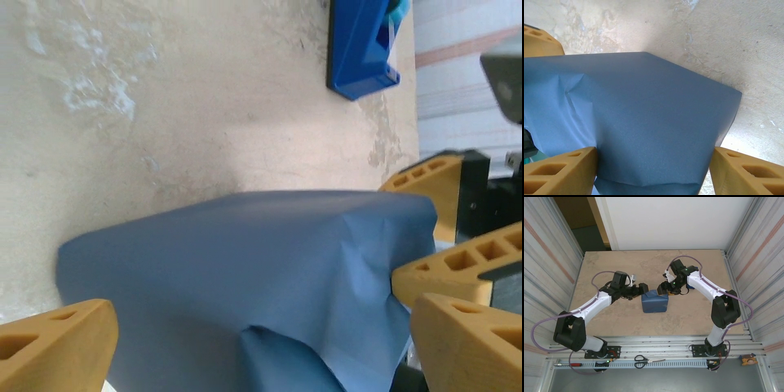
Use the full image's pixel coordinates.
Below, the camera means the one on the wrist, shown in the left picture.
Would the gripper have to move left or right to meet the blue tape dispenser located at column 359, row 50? Right.
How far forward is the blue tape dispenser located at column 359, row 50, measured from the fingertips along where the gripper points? 12.6 in.
